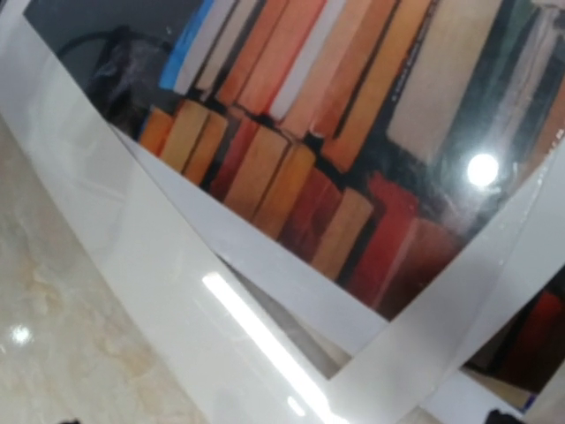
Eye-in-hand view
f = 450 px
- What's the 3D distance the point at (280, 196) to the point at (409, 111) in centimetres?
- 5.3 centimetres
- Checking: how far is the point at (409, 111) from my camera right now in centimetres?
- 14.3 centimetres
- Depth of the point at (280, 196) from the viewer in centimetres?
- 16.0 centimetres
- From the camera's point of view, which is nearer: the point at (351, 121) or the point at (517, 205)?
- the point at (517, 205)
